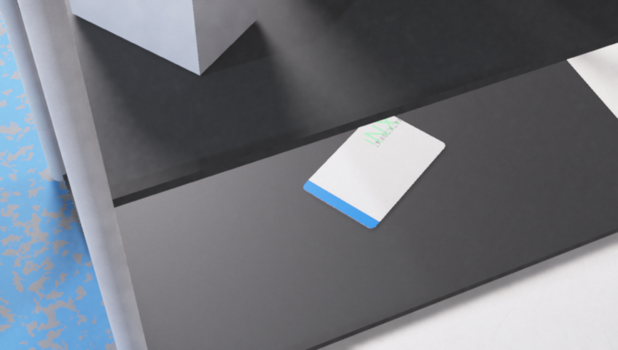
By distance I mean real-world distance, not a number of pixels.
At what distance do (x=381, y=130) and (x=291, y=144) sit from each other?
0.813 ft

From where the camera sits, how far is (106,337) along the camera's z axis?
54.3 centimetres

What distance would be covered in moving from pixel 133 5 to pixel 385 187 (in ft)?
0.807

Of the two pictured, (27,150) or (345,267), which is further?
(27,150)

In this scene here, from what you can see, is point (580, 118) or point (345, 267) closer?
point (345, 267)

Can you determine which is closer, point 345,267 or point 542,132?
point 345,267

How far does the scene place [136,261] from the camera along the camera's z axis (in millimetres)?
569

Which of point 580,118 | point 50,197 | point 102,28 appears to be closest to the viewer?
point 102,28

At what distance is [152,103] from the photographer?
0.405 meters

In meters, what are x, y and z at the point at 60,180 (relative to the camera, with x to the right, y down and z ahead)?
(-0.158, 0.003, 0.613)

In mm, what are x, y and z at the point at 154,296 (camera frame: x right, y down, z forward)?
(-89, 70, 554)

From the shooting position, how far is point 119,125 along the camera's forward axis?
39.8 cm

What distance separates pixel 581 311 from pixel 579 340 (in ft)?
0.064

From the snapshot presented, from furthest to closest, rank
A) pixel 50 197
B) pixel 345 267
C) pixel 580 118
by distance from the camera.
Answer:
1. pixel 580 118
2. pixel 50 197
3. pixel 345 267

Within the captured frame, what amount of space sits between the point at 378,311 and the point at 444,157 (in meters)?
0.126

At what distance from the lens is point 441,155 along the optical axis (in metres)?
0.624

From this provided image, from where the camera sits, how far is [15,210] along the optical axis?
1.963 ft

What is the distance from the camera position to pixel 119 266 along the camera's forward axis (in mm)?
396

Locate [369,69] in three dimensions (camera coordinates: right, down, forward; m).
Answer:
(0.026, -0.046, 0.420)

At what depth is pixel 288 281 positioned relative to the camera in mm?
561

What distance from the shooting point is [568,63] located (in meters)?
0.680

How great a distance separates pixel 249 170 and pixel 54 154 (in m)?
0.121

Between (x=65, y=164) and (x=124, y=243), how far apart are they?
238 mm
